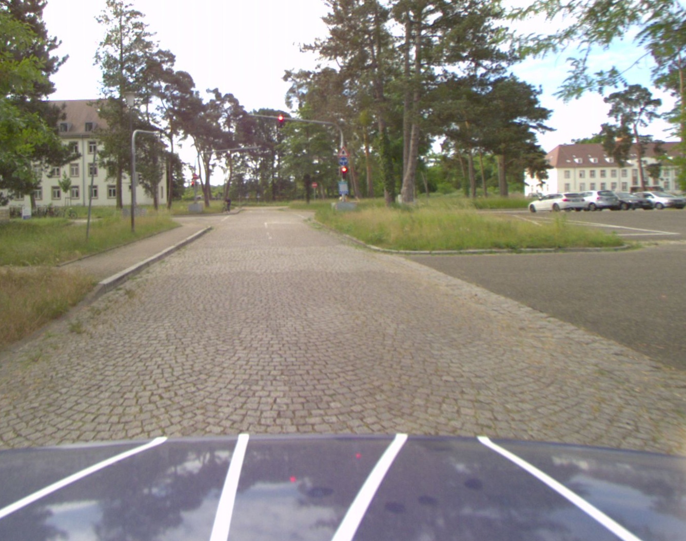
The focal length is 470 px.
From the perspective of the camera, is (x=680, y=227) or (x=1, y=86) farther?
(x=680, y=227)

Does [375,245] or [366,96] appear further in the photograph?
[366,96]

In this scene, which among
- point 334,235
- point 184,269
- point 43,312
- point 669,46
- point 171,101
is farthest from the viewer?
point 171,101

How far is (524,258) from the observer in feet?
44.2

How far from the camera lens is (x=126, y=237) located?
15056mm

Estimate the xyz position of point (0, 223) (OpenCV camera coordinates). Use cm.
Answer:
(-2287, -287, 2718)

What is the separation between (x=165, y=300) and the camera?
7536mm

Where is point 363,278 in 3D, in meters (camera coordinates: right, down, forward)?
(0.29, 0.14, 9.66)

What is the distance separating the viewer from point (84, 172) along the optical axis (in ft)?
212

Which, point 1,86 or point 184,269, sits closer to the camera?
point 1,86

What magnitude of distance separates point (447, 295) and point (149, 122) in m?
41.1

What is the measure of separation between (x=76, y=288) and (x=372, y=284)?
534cm

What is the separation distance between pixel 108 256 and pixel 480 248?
33.5 feet

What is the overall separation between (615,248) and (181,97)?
43.1 m

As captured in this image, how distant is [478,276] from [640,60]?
22.7 feet

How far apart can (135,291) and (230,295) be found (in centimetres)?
203

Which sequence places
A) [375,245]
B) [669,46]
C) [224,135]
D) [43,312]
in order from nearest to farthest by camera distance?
[669,46], [43,312], [375,245], [224,135]

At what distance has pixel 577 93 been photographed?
5.60m

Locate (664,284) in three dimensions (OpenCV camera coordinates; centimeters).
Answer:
(530, 14, 950)

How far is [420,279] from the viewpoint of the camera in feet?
33.4

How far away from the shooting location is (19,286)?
7.02m

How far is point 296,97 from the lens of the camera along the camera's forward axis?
7314 cm

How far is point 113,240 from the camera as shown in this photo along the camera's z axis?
1417 cm
